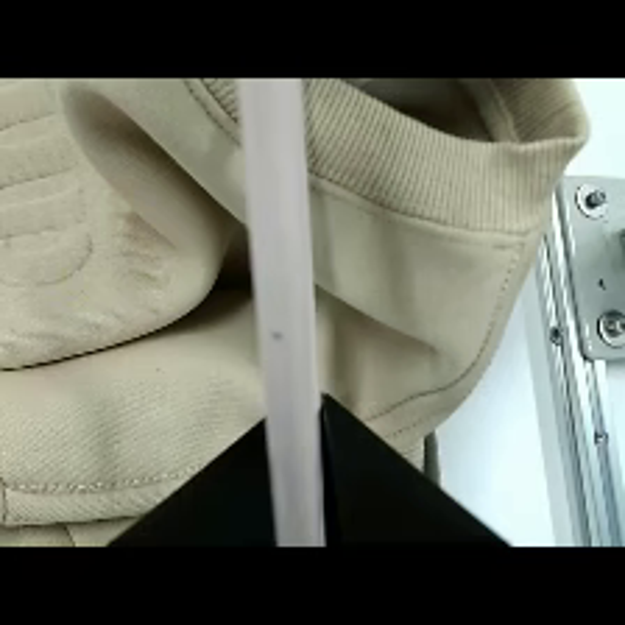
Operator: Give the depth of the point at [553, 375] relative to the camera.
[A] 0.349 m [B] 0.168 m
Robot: [A] 0.349 m
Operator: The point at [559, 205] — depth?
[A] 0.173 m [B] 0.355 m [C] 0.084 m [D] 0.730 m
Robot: [B] 0.355 m
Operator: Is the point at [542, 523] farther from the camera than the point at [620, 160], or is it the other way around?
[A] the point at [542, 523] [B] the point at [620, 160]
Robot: [B] the point at [620, 160]
